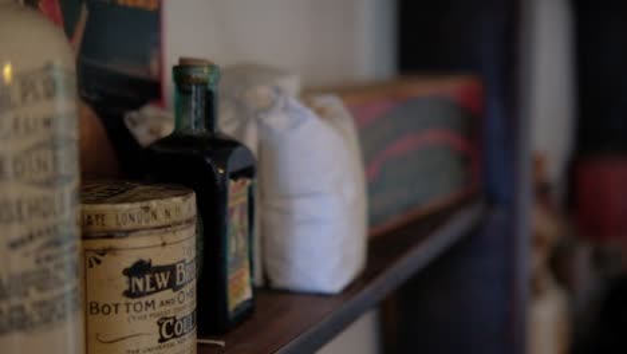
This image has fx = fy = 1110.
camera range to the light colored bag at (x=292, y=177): 909 millimetres
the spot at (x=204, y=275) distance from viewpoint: 803 millimetres
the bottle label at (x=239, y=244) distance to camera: 830 millimetres
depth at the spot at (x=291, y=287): 933 millimetres
